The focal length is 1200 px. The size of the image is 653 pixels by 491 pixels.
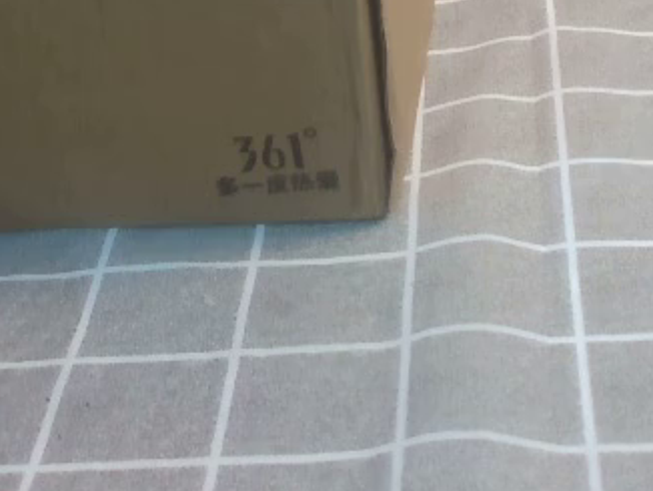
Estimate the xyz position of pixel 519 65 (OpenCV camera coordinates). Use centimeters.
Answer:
(6.9, -6.4, 43.0)

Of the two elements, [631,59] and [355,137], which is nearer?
[355,137]

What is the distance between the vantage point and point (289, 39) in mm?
331

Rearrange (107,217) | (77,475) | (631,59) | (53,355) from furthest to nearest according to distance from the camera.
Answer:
1. (631,59)
2. (107,217)
3. (53,355)
4. (77,475)

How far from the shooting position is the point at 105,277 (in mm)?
369

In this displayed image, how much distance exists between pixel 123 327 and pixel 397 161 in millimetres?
96

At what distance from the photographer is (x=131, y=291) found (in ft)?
1.188

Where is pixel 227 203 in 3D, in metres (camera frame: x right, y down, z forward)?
(-0.031, -0.013, 0.373)

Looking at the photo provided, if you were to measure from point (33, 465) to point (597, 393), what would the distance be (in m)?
0.146

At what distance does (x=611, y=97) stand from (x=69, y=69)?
180 millimetres

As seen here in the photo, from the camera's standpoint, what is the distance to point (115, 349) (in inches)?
13.50

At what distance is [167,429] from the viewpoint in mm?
316

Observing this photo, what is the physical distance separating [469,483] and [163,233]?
0.469 feet

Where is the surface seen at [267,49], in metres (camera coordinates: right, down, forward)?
(-0.016, -0.054, 0.334)

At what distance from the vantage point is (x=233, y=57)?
13.27 inches

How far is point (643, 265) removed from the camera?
340 mm

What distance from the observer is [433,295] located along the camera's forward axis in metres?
0.340

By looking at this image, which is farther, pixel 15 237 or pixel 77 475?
pixel 15 237

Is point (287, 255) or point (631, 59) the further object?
point (631, 59)

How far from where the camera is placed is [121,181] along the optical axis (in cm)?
37.2

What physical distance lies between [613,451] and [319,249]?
11.5 centimetres

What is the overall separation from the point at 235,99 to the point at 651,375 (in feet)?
0.455

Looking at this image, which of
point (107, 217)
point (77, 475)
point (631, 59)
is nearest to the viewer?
point (77, 475)
